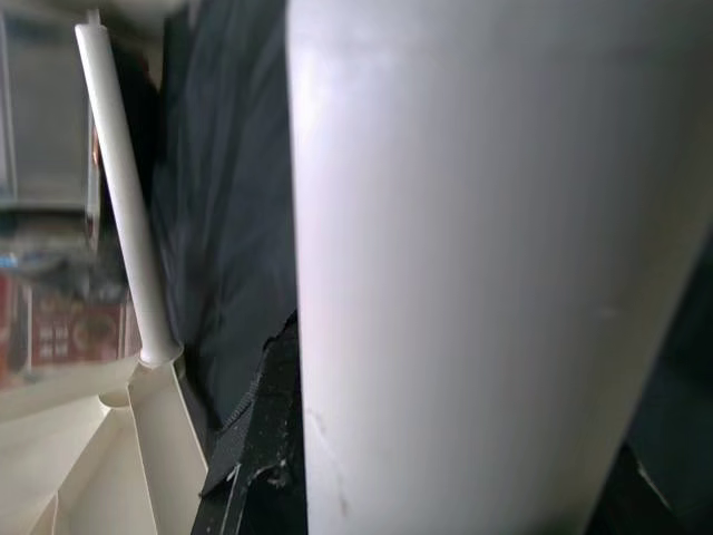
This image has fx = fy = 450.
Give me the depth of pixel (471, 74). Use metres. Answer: 0.044
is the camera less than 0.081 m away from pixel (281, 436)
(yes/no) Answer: yes
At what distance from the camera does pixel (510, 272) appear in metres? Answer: 0.050
